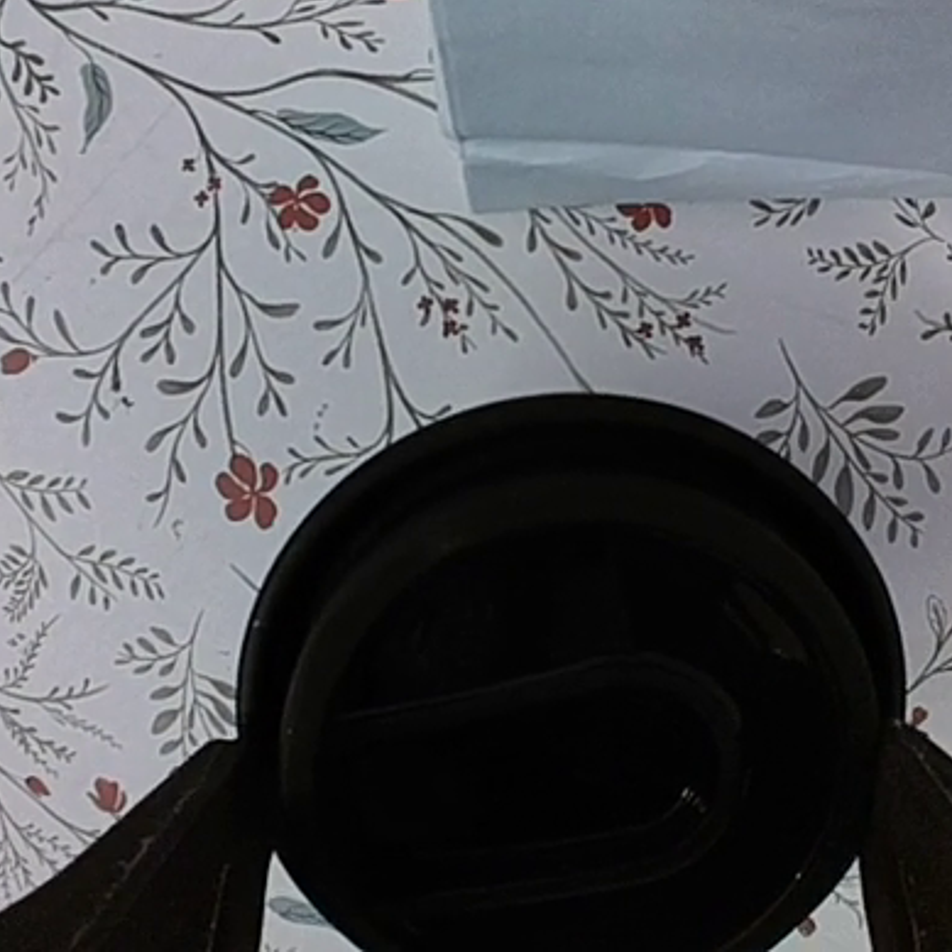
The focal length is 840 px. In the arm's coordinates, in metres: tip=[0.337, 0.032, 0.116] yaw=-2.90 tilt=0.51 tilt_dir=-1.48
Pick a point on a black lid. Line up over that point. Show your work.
Black lid: pixel (576, 669)
Going straight down, the gripper lands at: (556, 766)
Offset right in the image ≈ 0.004 m
Offset up in the image ≈ 0.015 m
Image right, in the arm's axes = (cos(yaw), sin(yaw)) = (cos(-2.90), sin(-2.90)) = (-0.971, -0.239)
Image up, in the arm's axes = (-sin(yaw), cos(yaw)) = (0.239, -0.971)
Move = offset right · image right + offset up · image up = 0.004 · (-0.971, -0.239) + 0.015 · (0.239, -0.971) = (0.000, -0.016) m
Goal = tip + move = (0.337, 0.032) + (0.000, -0.016) = (0.337, 0.016) m
Distance to move = √(0.000² + (-0.016)²) = 0.016 m
Lined up before the move (within 0.02 m)? 0.016 < 0.02, so yes
